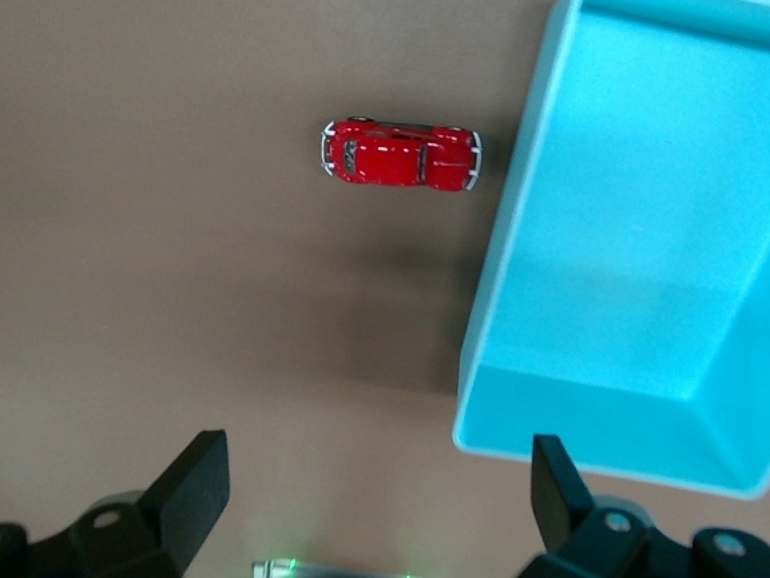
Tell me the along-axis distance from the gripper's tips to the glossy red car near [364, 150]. about 201 mm
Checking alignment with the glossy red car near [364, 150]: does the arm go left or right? left
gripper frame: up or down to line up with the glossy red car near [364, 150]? up
